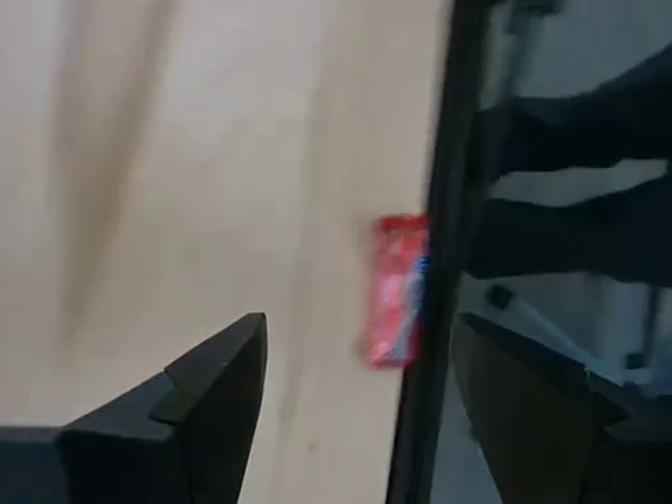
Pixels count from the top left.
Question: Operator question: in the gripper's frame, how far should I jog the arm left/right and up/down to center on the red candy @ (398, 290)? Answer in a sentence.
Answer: It's 0.020 meters to the right and 0.022 meters down in the gripper's frame.

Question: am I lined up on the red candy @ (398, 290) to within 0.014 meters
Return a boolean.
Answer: false

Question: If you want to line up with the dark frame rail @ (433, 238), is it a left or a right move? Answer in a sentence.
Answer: To line up with the dark frame rail @ (433, 238), the gripper must shift right.

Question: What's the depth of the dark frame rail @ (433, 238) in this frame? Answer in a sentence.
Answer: The z-distance from the camera to the dark frame rail @ (433, 238) is 0.190 meters.

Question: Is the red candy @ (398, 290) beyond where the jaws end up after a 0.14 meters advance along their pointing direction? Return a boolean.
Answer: false

